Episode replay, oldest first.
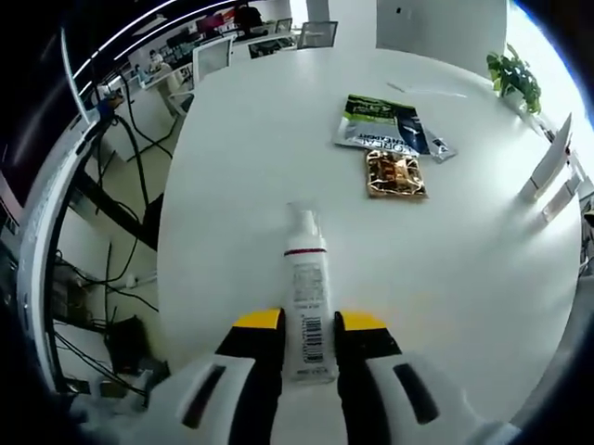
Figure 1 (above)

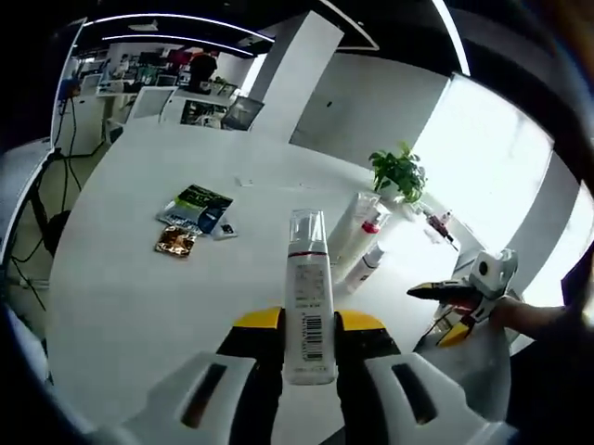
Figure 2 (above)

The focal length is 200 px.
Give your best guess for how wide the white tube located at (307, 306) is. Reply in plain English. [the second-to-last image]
A grasp on the white tube located at (307, 306) requires a jaw opening of about 2.5 cm.
